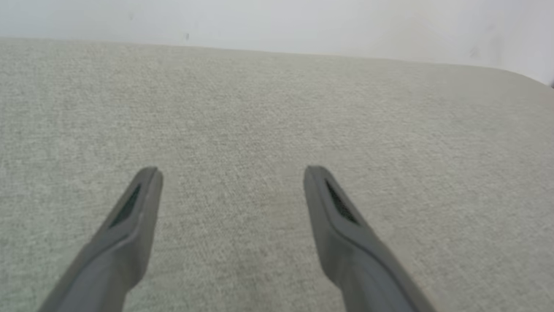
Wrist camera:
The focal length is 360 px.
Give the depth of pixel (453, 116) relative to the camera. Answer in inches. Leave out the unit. 10.7
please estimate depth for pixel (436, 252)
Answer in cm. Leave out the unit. 15.2
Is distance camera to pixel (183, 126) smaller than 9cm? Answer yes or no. no
